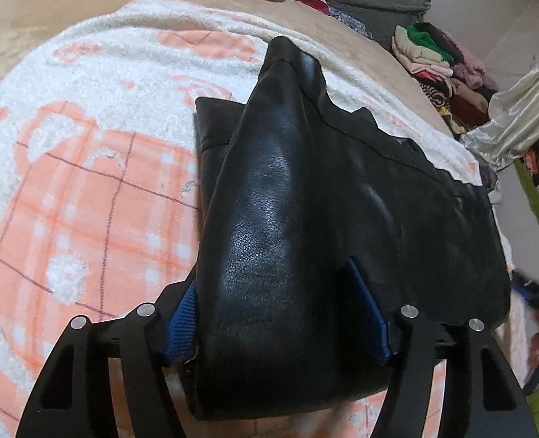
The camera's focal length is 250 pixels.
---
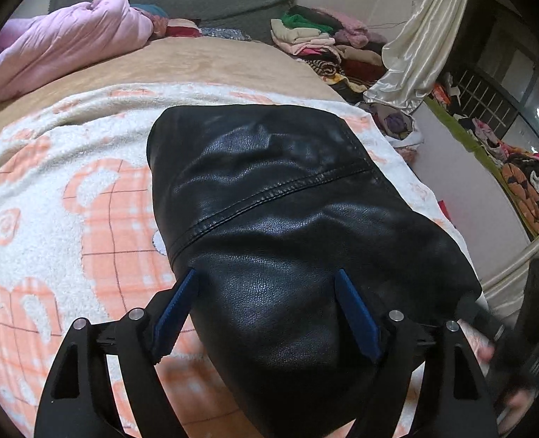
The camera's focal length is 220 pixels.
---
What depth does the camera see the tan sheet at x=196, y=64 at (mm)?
547
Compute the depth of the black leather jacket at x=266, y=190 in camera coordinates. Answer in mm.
135
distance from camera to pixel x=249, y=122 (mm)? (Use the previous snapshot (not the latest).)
123
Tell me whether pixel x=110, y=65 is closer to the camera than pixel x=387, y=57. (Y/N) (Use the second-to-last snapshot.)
Y
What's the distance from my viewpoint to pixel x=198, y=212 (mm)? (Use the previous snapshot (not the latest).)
150
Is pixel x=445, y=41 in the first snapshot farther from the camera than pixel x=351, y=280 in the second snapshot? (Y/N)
Y
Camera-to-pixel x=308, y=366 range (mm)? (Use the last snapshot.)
88
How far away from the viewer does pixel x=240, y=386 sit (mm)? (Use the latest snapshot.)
89
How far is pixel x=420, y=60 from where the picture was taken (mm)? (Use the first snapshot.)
1109
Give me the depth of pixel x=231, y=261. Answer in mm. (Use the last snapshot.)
116
